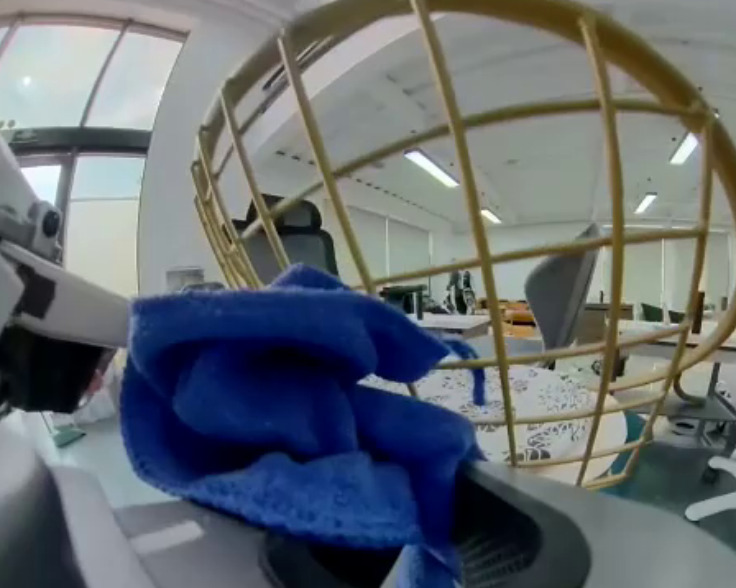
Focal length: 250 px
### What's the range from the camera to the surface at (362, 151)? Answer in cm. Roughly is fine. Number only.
333

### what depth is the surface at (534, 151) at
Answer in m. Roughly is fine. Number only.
2.71

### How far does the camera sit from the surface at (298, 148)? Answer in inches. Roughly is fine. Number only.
127

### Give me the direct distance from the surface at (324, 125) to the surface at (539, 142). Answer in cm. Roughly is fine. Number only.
257

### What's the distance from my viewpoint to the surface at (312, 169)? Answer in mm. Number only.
3789

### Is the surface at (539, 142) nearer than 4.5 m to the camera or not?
yep

